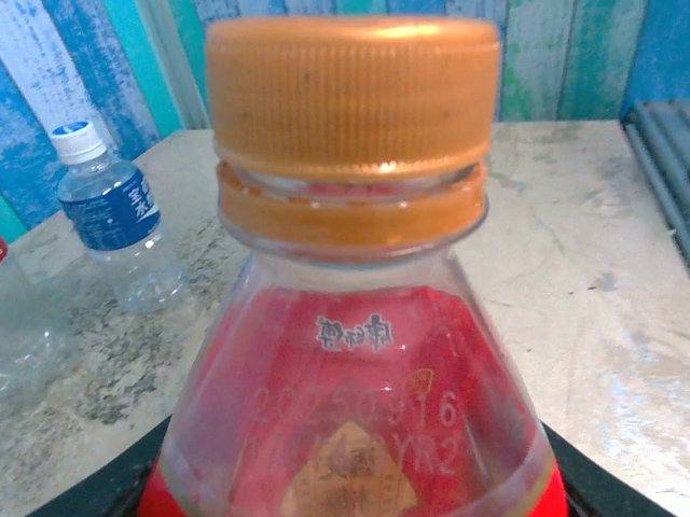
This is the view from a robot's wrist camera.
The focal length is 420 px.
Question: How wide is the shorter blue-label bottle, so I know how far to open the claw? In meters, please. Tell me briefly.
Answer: Measured across, the shorter blue-label bottle comes to 0.060 meters.

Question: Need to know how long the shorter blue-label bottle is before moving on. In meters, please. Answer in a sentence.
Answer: In the real world, the longest dimension of the shorter blue-label bottle is about 0.162 meters.

